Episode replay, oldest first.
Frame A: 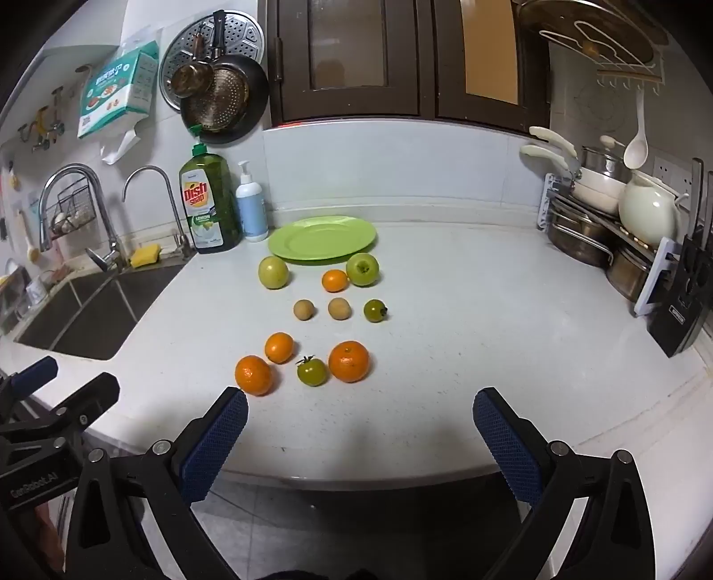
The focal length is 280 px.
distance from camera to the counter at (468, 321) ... 35.0 cm
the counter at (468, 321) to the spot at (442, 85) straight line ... 59.1 cm
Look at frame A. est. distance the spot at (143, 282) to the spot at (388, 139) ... 68.9 cm
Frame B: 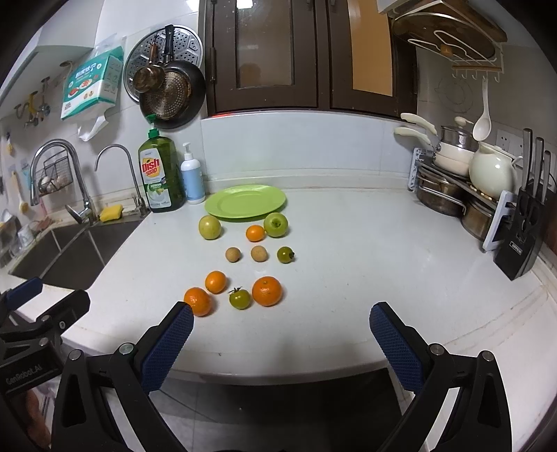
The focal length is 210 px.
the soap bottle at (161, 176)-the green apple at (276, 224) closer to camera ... the green apple
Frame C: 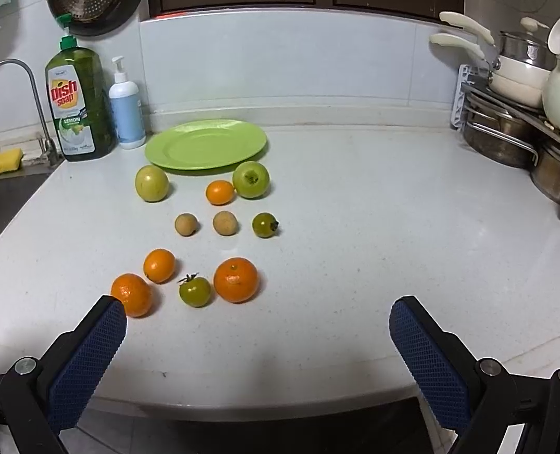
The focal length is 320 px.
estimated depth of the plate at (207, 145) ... 57.9 cm
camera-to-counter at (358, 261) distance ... 34.7 cm
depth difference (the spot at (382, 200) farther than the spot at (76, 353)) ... 37.0 cm
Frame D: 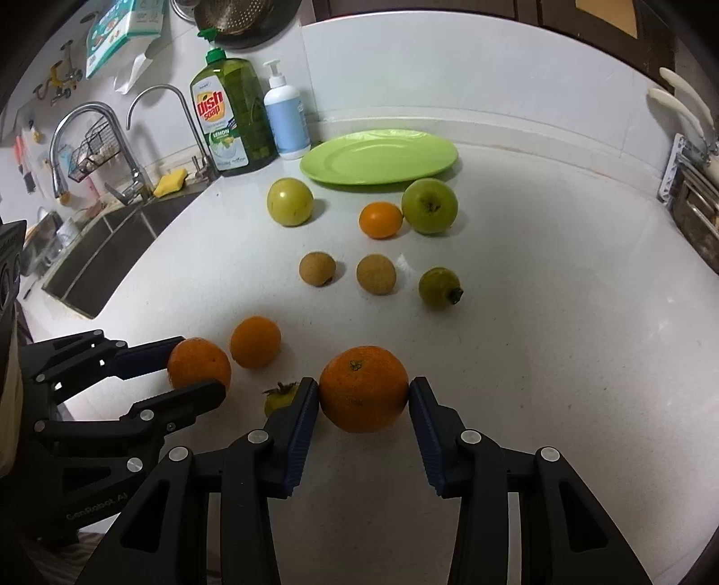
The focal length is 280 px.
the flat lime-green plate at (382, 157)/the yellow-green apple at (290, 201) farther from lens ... the flat lime-green plate
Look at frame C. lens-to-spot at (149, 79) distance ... 58.6 cm
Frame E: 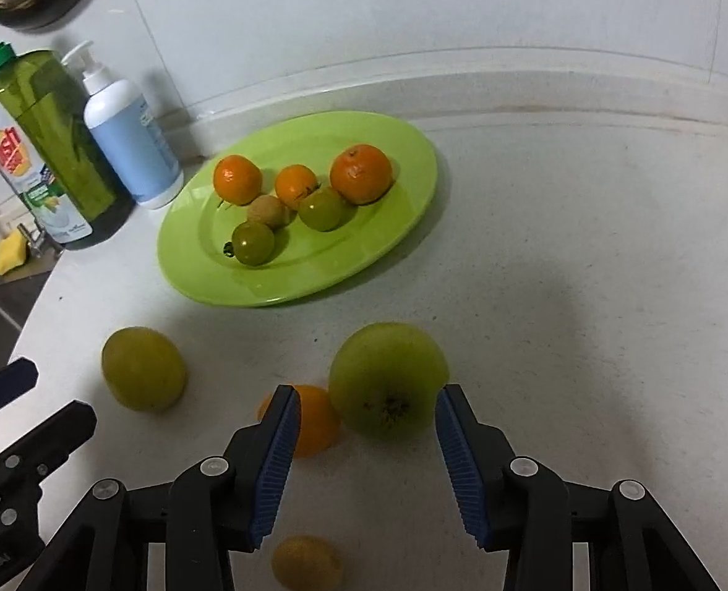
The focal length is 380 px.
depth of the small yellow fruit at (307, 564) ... 11.8 cm
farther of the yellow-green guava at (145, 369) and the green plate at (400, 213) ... the green plate
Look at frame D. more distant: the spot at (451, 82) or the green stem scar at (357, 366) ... the spot at (451, 82)
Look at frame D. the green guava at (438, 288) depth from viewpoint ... 17.5 cm
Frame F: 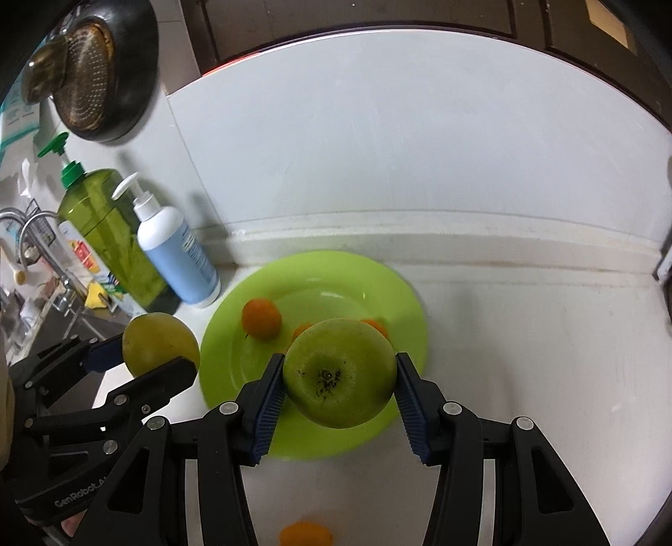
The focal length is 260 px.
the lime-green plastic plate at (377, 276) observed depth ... 26.5 cm
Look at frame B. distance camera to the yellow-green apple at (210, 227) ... 42.5 cm
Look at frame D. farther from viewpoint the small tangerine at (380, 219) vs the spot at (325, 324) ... the small tangerine at (380, 219)
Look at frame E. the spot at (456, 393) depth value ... 11.0 cm
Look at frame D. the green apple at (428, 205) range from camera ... 21.4 cm
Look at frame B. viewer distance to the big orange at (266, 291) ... 28.3 cm
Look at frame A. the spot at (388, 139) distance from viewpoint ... 54.0 cm
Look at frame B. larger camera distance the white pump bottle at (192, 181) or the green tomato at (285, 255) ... the white pump bottle
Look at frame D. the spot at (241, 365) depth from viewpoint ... 16.5 cm
